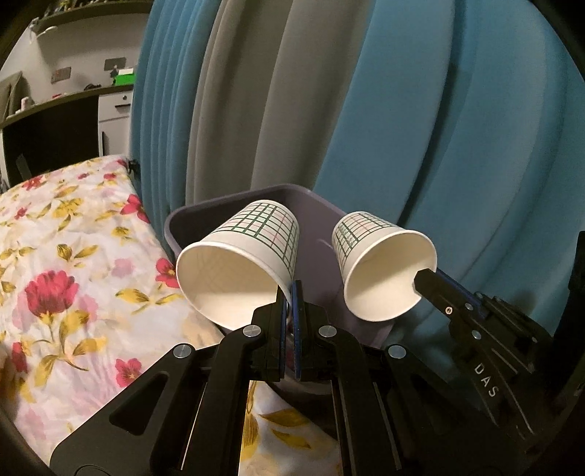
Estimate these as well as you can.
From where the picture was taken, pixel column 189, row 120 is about 397 mm away.
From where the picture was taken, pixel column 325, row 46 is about 229 mm away.
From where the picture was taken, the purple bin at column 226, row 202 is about 266 mm away.
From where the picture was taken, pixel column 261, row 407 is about 128 mm away.
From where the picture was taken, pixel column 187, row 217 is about 225 mm away.
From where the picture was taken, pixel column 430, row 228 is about 237 mm away.
